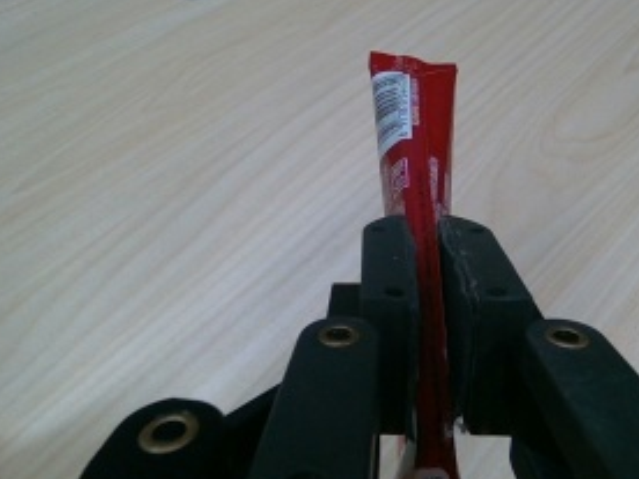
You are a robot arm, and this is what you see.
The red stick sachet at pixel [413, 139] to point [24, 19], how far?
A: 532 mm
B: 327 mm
B

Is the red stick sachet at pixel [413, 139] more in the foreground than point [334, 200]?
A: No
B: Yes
B

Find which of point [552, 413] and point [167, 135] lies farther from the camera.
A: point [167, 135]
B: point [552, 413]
A

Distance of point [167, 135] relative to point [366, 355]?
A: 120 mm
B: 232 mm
B

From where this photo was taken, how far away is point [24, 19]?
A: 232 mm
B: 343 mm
B

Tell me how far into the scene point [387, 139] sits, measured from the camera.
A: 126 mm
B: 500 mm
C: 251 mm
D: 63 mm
A

